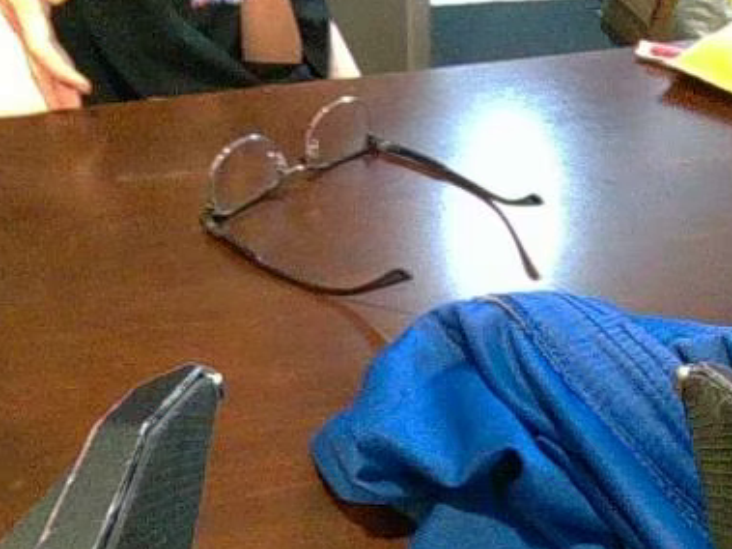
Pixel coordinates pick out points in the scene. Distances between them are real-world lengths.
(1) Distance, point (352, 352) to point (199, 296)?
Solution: About 9.4 cm
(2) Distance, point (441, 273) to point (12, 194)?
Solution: About 28.5 cm
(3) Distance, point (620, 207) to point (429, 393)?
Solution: About 22.0 cm
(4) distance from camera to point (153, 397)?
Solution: About 9.4 cm
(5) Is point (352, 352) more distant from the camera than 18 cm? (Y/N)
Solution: Y
